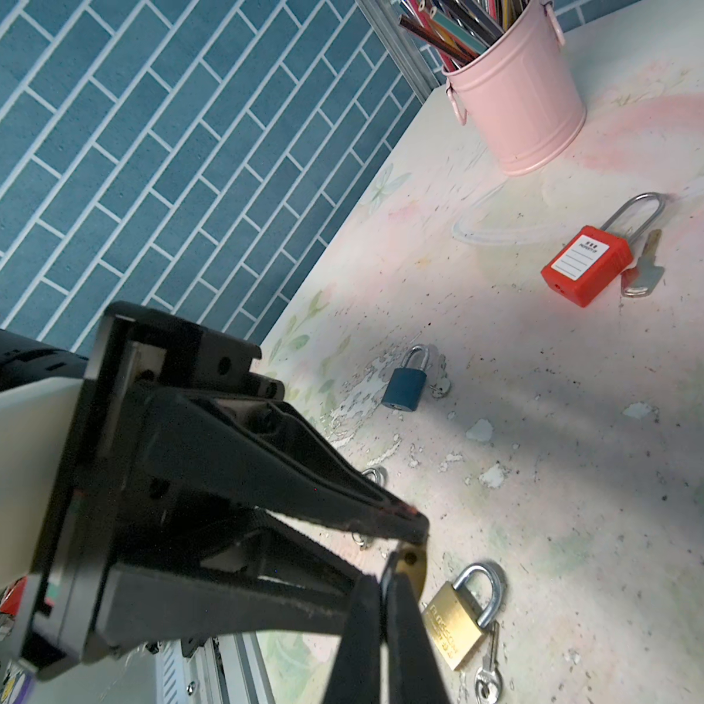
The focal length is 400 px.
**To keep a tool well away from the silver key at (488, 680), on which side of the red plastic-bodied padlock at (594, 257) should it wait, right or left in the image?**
right

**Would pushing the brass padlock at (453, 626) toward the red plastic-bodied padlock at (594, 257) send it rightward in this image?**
yes

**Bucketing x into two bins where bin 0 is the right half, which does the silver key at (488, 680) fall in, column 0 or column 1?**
column 0

